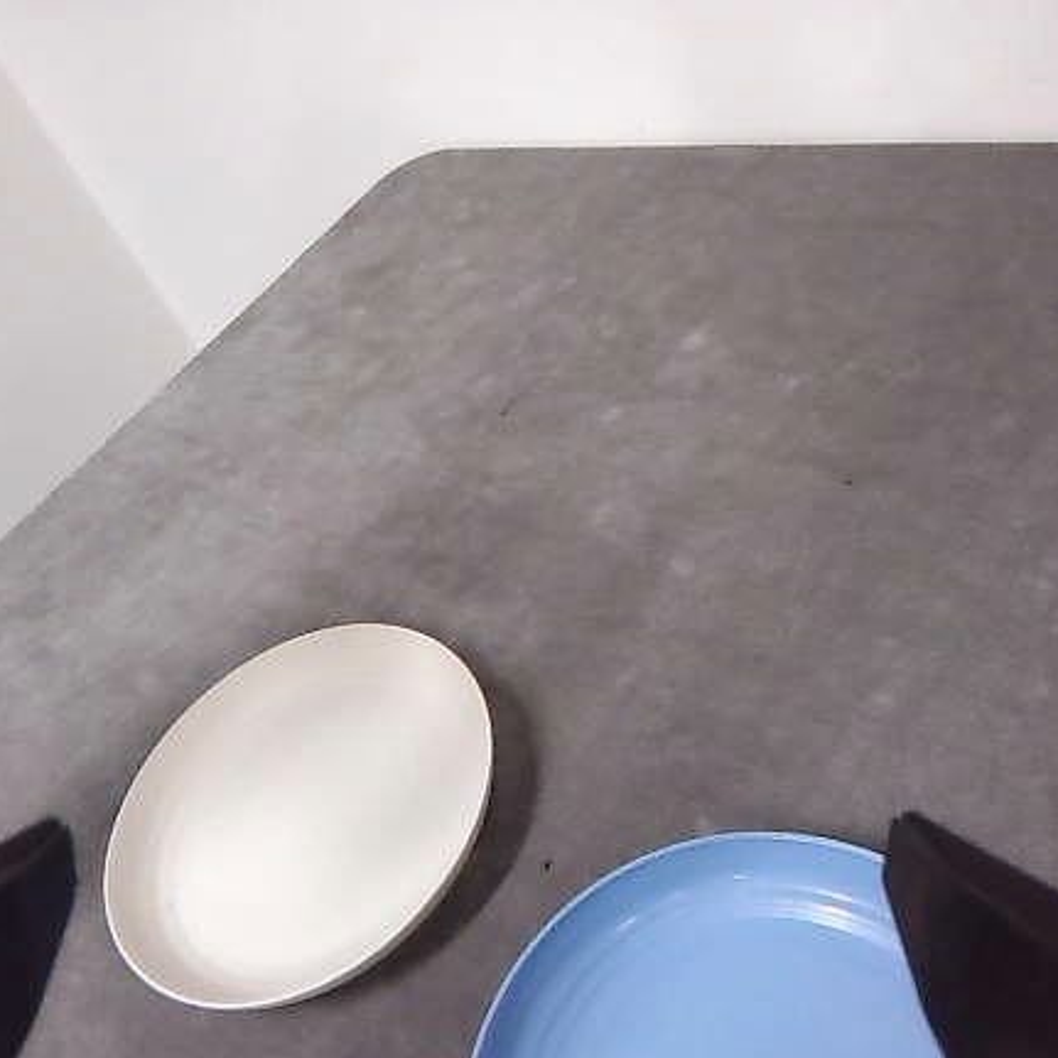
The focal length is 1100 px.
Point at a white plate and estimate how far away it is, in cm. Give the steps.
Pixel: (308, 813)
Opposite edges: (141, 978), (461, 659)
Apparent size = √((461 - 141)² + (978 - 659)²) = 452 px
Physical size ≈ 19.9 cm
Depth = focal length × physical size / apparent size = 1100 × 19.9 / 452 = 48.4 cm
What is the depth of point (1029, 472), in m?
0.509
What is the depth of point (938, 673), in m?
0.458
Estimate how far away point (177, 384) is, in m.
0.892
